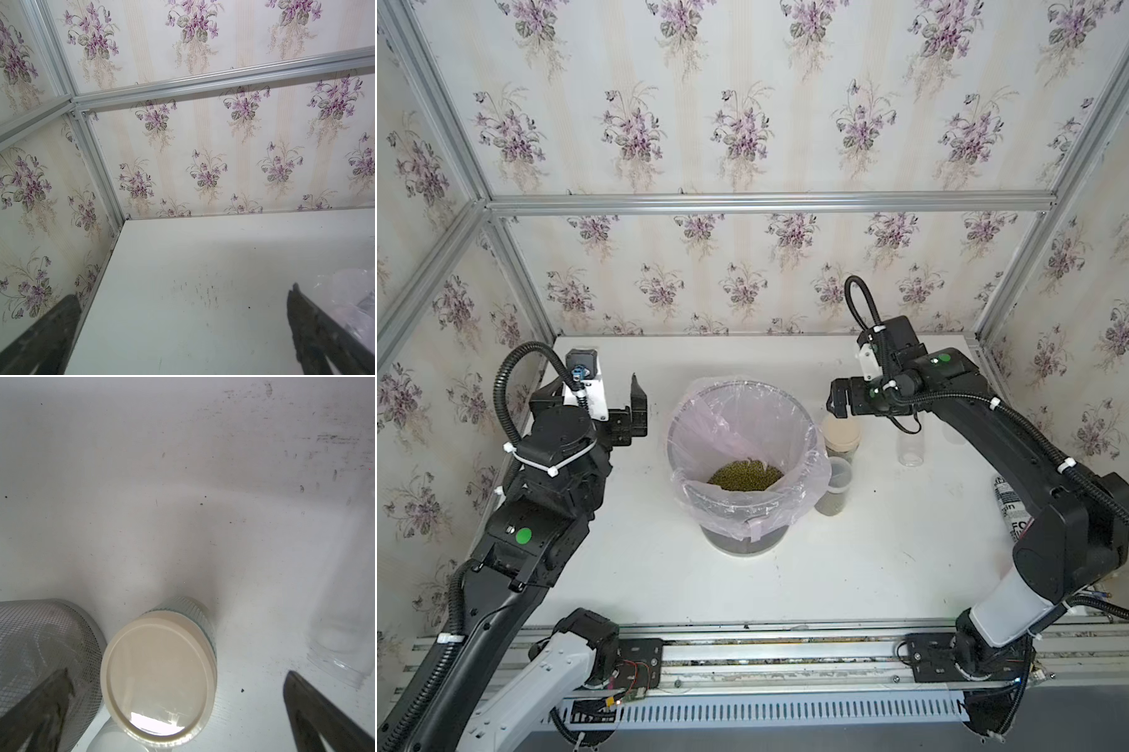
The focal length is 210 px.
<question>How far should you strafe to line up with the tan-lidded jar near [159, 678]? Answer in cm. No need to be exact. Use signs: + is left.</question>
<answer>1</answer>
